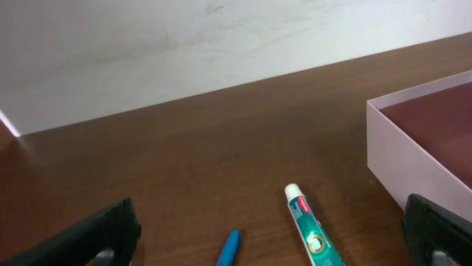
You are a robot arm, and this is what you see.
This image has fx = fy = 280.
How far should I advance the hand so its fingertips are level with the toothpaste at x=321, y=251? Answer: 8.9cm forward.
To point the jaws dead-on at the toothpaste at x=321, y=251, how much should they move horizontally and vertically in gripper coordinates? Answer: The gripper should go 4.2cm to the right and 13.7cm down.
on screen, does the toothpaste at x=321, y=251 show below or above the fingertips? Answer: In the picture, the toothpaste at x=321, y=251 is below the fingertips.
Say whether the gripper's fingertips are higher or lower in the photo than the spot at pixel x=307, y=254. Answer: The gripper's fingertips are higher in the photo.
